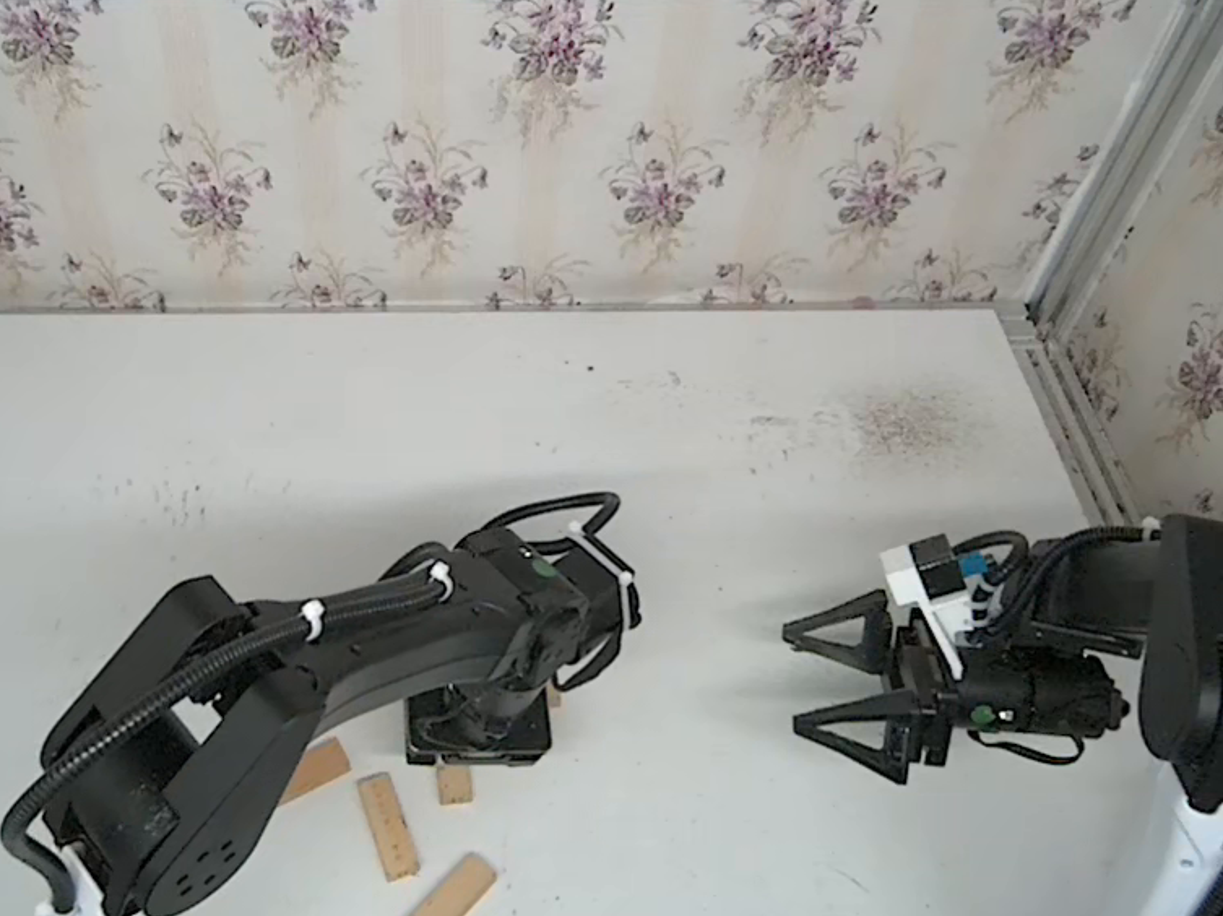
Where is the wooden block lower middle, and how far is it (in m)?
(393, 846), 0.865 m
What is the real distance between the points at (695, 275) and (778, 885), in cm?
62.4
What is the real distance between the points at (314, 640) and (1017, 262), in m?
0.996
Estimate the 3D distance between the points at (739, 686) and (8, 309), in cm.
82.9
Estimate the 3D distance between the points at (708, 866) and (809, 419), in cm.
46.0
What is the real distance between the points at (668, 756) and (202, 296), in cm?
67.4
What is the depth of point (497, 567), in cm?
67.6
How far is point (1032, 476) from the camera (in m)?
1.119
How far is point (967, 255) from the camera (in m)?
1.246
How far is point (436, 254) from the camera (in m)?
1.227
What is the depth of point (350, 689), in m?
0.551
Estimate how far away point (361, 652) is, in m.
0.566
